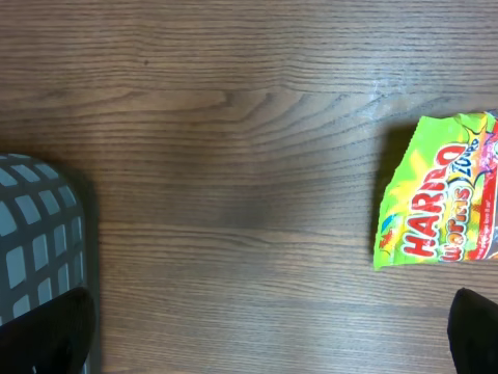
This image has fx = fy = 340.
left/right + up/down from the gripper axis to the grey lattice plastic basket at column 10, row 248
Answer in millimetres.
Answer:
left by 150 millimetres; down by 46 millimetres
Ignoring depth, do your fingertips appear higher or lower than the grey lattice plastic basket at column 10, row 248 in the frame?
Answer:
lower
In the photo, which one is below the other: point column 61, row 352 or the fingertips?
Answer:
point column 61, row 352
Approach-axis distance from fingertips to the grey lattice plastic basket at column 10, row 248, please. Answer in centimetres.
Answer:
about 8.9 centimetres
